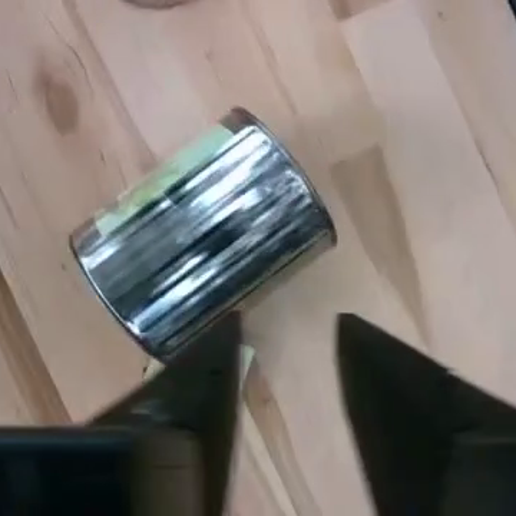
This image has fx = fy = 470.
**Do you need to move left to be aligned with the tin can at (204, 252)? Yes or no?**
yes

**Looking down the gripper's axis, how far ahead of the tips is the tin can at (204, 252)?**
2.8 in

